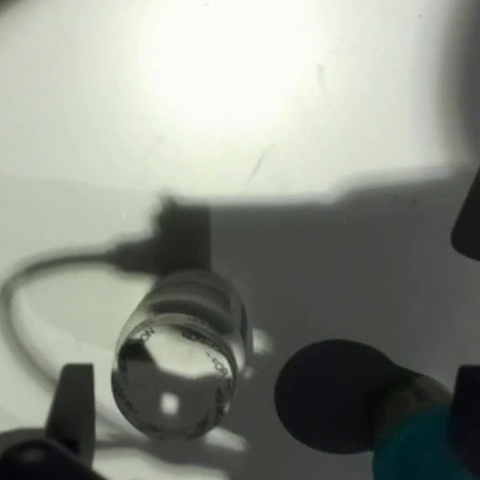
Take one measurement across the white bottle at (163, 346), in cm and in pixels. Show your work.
Physical size ≈ 4.0 cm
Edges: (121, 331), (241, 376)
Size in pixels = √((241 − 121)² + (376 − 331)²) = 128 px
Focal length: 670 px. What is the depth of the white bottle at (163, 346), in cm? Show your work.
Distance from the camera = focal length × physical size ÷ size in pixels = 670 × 4.0 ÷ 128 = 20.9 cm
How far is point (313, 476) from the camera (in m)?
0.302
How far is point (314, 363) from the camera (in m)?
0.290
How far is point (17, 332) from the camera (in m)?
0.311
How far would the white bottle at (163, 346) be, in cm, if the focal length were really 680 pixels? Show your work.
Distance from the camera = focal length × physical size ÷ size in pixels = 680 × 4.0 ÷ 128 = 21.2 cm
